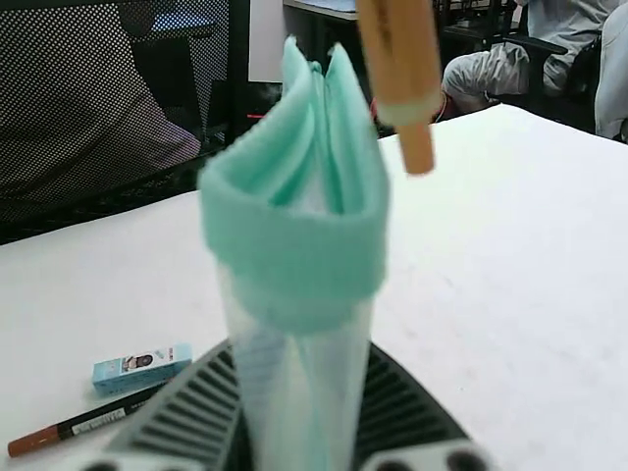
Do you know how wide the small blue box is in inches?
=> about 0.8 inches
depth from camera for the small blue box
Report lengths in inches.
=> about 11.2 inches
